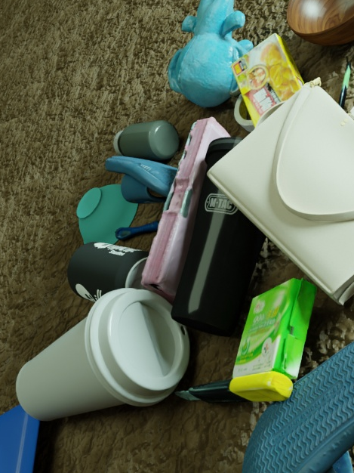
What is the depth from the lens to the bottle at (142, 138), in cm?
105.6
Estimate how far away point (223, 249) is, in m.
0.734
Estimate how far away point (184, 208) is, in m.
0.829
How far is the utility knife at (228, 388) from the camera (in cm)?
68.4
